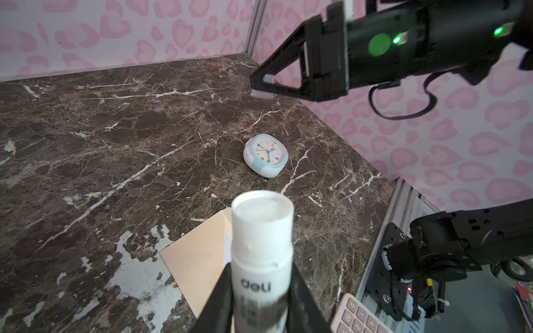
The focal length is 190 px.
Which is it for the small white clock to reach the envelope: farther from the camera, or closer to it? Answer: Closer
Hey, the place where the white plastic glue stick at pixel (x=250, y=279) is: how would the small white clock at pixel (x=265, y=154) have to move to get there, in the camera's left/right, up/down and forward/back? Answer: Left 17 mm / down 62 mm / back 358 mm
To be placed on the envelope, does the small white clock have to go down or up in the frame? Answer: Down
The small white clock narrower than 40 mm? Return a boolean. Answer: False
